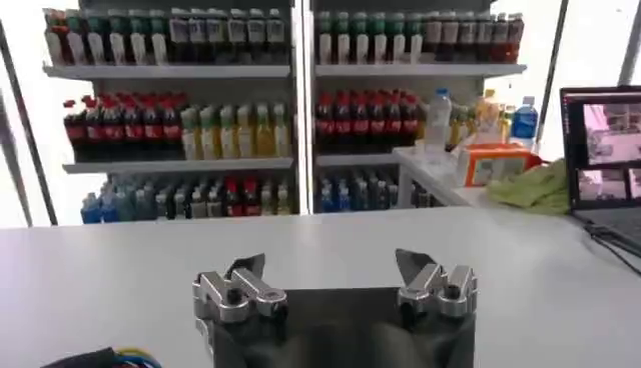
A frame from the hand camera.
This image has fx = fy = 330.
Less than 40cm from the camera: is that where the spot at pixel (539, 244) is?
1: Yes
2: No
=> 2: No
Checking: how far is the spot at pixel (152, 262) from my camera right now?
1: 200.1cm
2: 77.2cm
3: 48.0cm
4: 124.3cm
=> 3: 48.0cm
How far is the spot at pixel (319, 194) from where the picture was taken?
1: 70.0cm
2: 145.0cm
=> 2: 145.0cm
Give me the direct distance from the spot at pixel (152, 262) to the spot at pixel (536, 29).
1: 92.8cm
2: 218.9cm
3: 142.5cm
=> 2: 218.9cm
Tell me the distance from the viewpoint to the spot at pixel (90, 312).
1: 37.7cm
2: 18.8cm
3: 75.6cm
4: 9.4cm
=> 1: 37.7cm
